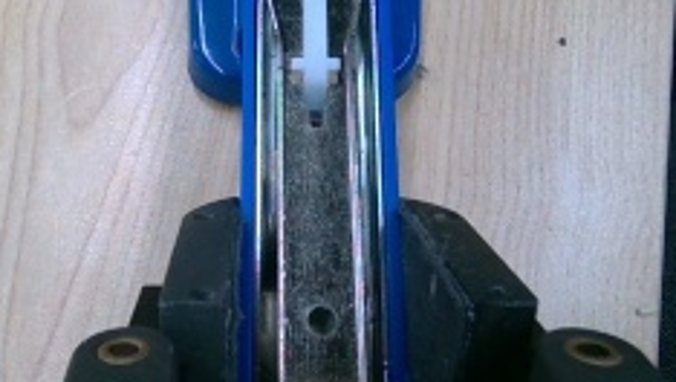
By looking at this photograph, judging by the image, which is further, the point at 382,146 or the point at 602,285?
the point at 602,285

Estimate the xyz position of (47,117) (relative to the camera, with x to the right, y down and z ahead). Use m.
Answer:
(-0.064, -0.016, 0.132)

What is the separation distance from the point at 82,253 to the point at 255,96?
55mm

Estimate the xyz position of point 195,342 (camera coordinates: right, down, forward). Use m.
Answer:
(-0.017, 0.018, 0.072)

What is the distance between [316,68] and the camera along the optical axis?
10.0 centimetres

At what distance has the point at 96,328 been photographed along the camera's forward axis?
0.397ft

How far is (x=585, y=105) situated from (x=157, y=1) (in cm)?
9.8

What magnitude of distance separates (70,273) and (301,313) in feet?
0.200

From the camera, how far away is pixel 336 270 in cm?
9.2

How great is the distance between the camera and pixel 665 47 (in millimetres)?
153

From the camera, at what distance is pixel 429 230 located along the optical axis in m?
0.090

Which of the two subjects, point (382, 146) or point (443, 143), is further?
point (443, 143)

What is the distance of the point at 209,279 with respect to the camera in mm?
77

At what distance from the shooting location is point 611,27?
0.153 metres

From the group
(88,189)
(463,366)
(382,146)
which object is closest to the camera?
(463,366)

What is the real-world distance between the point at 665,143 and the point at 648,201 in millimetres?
14

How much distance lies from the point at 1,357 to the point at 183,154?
0.056m

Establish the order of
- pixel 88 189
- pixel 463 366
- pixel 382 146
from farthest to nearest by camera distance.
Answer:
pixel 88 189, pixel 382 146, pixel 463 366

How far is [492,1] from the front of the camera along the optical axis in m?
0.152

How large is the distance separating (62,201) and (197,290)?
2.69 inches

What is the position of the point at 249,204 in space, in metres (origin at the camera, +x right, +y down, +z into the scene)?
(-0.014, 0.002, 0.095)

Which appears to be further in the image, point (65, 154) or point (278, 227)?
point (65, 154)

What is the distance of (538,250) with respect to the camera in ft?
0.447
